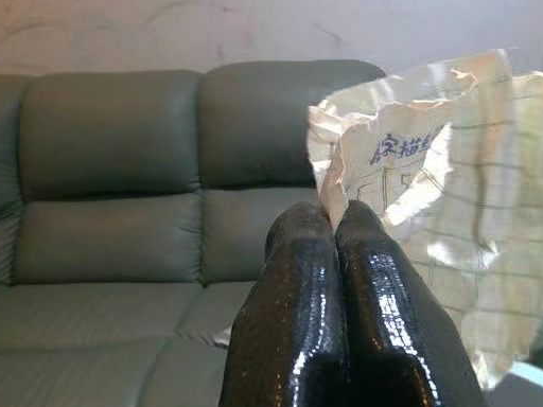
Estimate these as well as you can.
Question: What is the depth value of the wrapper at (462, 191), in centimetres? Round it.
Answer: Depth: 14 cm.

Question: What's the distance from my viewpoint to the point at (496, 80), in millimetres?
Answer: It's roughly 138 mm from the lens.

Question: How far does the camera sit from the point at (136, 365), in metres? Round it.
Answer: Around 0.83 m.

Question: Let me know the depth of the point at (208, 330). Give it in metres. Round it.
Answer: Roughly 0.91 m.

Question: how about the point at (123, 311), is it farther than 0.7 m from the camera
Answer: yes

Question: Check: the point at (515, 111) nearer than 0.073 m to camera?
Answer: no

